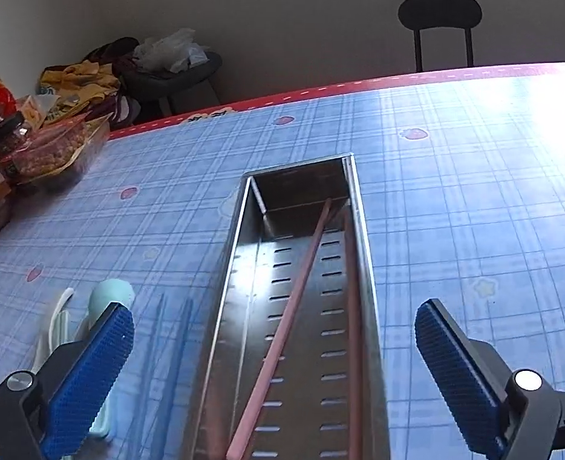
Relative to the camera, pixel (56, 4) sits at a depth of 935 mm.
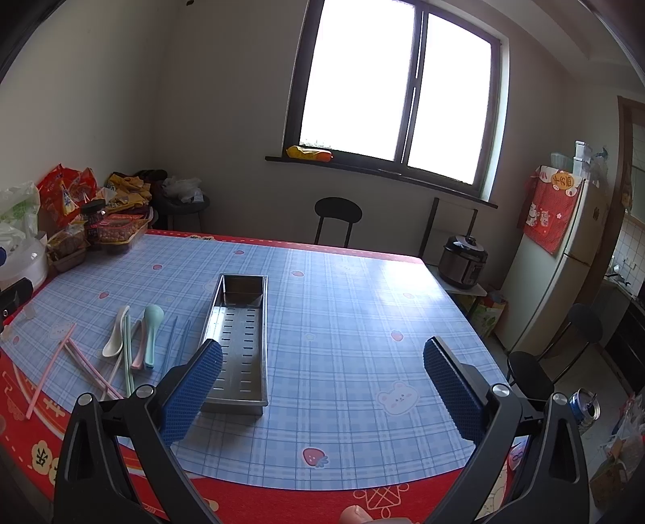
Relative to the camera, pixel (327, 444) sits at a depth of 240 mm.
